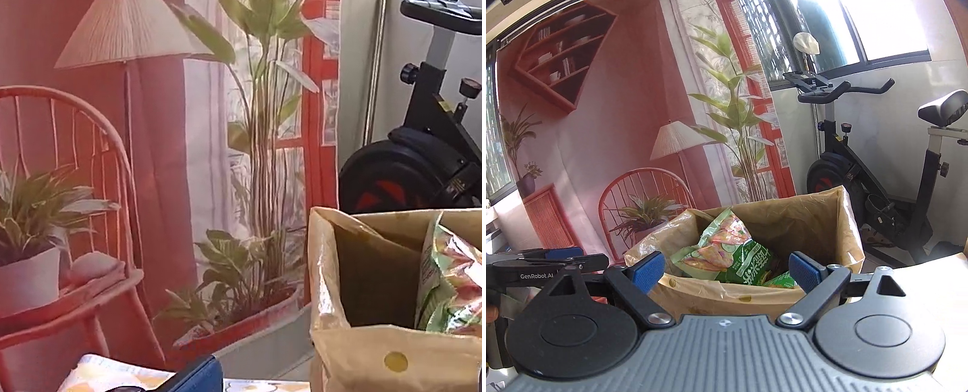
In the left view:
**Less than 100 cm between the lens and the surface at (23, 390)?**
Yes.

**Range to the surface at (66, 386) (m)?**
Depth: 0.526 m.

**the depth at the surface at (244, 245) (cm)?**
Approximately 99.9 cm.

